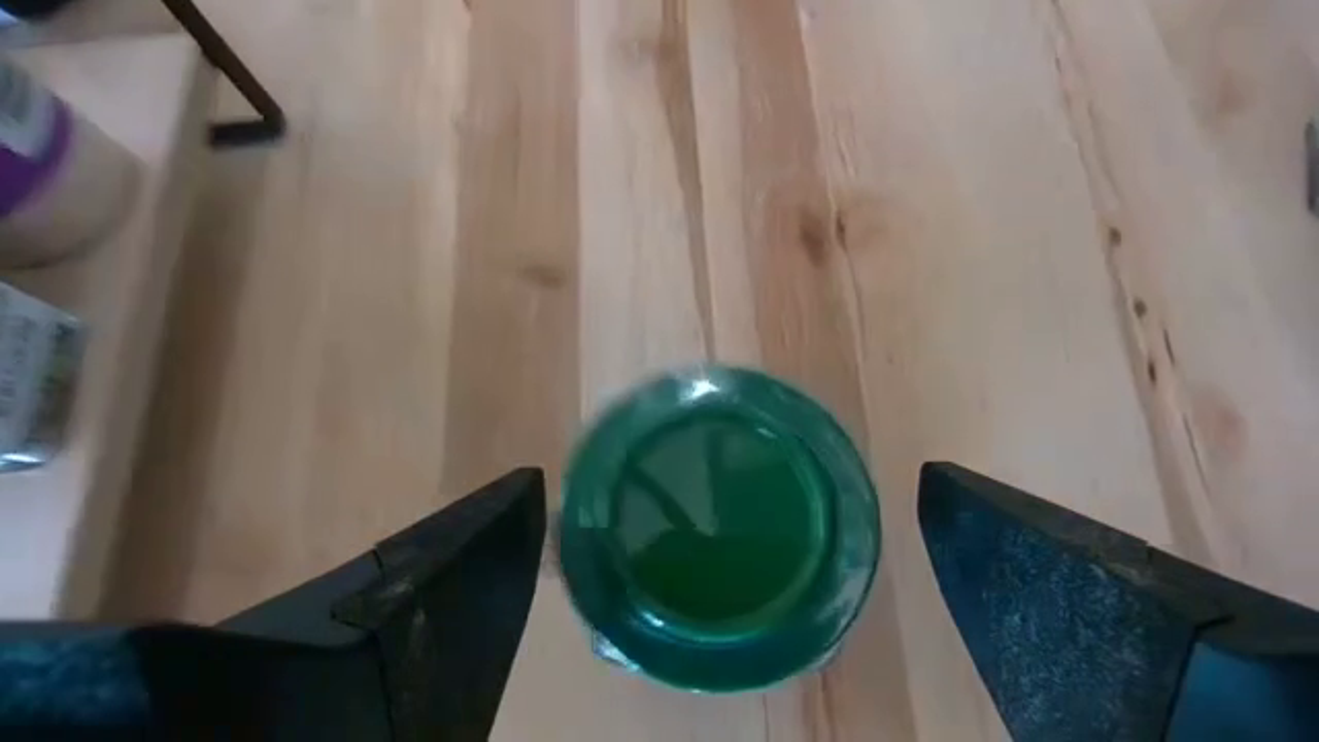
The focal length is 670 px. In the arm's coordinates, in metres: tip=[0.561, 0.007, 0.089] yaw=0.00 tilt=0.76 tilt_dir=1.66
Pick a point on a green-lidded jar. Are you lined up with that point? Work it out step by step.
Green-lidded jar: at (722, 516)
Going straight down, the gripper lands at: (725, 493)
Error right in the picture: about -0.001 m
Error up in the picture: about -0.007 m
Picture right, in the arm's axes = (cos(yaw), sin(yaw)) = (cos(0.00), sin(0.00)) = (1.000, 0.000)
Picture up, in the arm's axes = (-sin(yaw), cos(yaw)) = (0.000, 1.000)
Move = error right * picture right + error up * picture up = -0.001 * (1.000, 0.000) + (-0.007) * (0.000, 1.000) = (-0.001, -0.007) m
New position = tip + move = (0.561, 0.007) + (-0.001, -0.007) = (0.560, 0.000) m
Length of the move = sqrt((-0.001)^2 + (-0.007)^2) = 0.007 m
Lined up (within 0.02 m)? 0.007 < 0.02, so yes
